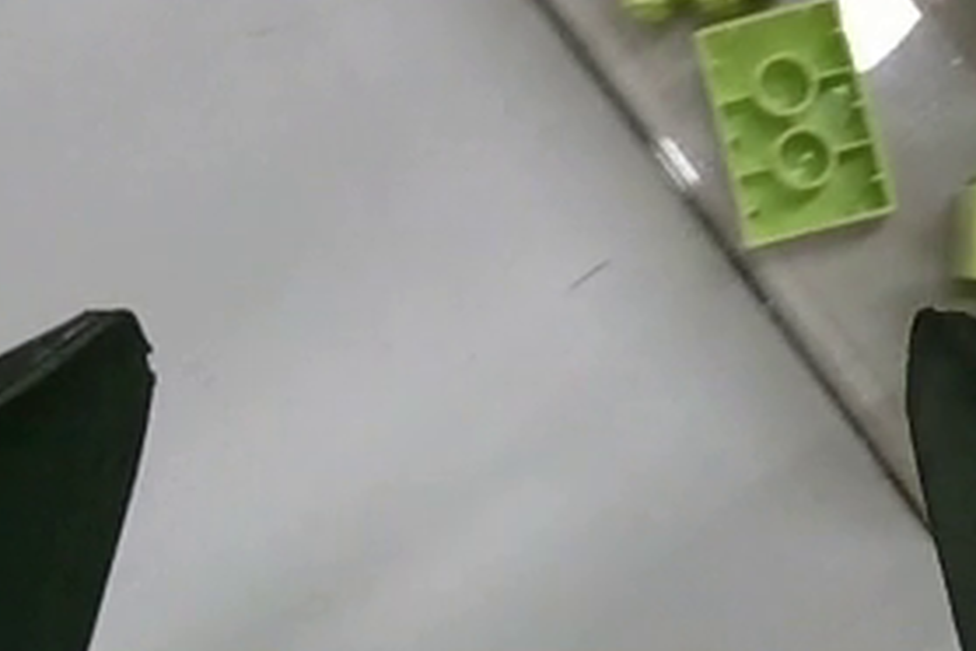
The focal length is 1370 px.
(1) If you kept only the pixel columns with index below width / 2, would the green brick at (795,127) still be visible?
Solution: No
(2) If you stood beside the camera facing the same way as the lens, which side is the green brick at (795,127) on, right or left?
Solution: Right
